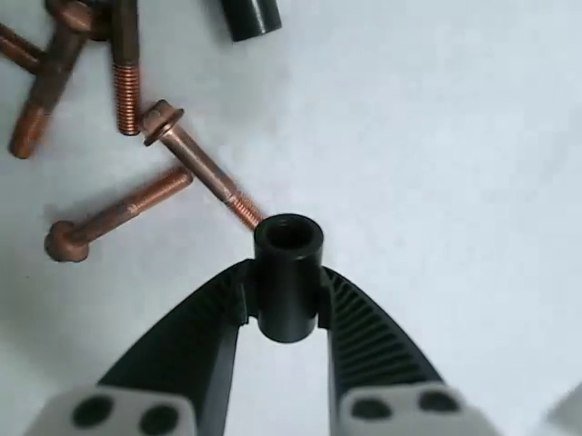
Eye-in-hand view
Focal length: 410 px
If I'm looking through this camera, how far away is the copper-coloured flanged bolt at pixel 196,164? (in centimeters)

16.3

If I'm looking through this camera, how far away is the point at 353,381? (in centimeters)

8.3

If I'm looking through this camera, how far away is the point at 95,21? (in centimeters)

13.7

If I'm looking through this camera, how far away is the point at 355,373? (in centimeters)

8.6

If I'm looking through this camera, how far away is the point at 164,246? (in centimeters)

19.4

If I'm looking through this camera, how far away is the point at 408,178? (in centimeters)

17.1

